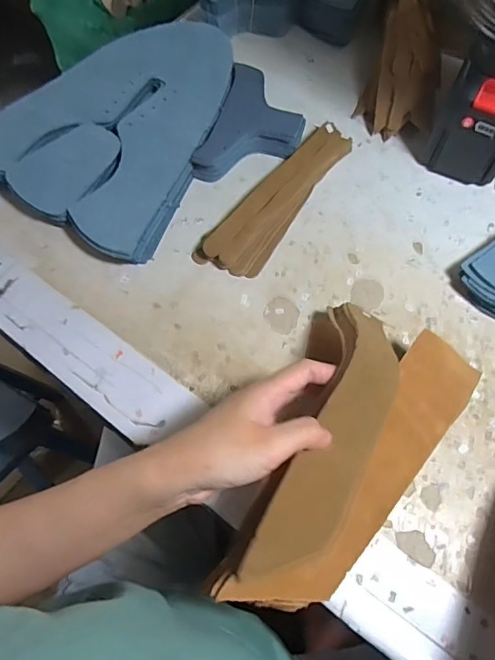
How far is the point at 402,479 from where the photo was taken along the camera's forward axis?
1.049 feet

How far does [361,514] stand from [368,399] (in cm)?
7.7

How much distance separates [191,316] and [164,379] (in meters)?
0.061

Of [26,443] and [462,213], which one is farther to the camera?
[26,443]

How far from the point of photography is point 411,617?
322 mm

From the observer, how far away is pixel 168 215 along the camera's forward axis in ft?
1.489

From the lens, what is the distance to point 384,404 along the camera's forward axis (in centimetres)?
31.2

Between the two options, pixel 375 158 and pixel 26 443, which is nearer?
pixel 375 158

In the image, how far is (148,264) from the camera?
0.439 meters

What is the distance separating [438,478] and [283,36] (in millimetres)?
520

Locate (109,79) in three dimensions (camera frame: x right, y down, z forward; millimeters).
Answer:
(-145, -264, 497)

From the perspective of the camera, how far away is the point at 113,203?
1.434 ft

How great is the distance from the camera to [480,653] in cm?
31.3

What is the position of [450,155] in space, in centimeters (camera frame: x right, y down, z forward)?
(19.6, -16.8, 45.5)

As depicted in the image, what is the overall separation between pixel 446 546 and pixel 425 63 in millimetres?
446

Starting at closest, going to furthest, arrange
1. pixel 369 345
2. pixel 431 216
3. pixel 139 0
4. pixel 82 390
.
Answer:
pixel 369 345 < pixel 82 390 < pixel 431 216 < pixel 139 0

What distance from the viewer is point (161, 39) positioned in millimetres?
528

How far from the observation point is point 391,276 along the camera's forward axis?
0.436 m

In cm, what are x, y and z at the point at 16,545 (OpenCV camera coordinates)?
(-14.1, 13.1, 28.7)

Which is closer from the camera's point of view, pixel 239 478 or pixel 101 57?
pixel 239 478

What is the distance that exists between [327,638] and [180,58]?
0.669m

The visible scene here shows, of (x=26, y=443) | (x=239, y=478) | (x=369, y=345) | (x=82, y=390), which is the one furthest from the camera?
(x=26, y=443)

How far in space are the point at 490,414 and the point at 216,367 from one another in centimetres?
22.6
